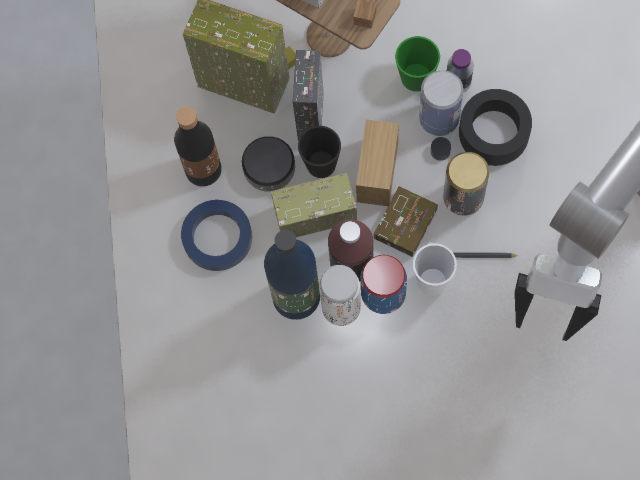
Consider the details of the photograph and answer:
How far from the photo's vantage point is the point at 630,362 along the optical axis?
7.665 feet

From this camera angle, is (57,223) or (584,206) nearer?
(584,206)

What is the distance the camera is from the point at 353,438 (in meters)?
2.317

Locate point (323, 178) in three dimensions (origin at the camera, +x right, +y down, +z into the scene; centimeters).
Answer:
(0.5, -9.6, 236.5)

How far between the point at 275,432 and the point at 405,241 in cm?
36.2

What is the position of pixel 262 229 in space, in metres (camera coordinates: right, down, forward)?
(-0.092, -0.017, 2.422)

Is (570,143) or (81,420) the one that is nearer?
(570,143)

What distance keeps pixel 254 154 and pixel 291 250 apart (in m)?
0.359

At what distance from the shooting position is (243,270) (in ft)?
7.883

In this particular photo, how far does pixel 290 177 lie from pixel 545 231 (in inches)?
16.39

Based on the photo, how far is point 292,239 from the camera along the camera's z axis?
6.888 ft

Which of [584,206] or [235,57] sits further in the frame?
[235,57]

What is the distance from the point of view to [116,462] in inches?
125.36

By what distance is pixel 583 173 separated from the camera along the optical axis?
2.430m

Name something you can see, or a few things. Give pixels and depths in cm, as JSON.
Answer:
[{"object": "cup", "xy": [319, 150], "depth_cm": 245.0}]

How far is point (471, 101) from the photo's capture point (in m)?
2.423

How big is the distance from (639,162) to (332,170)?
642 millimetres

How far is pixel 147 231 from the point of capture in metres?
2.428
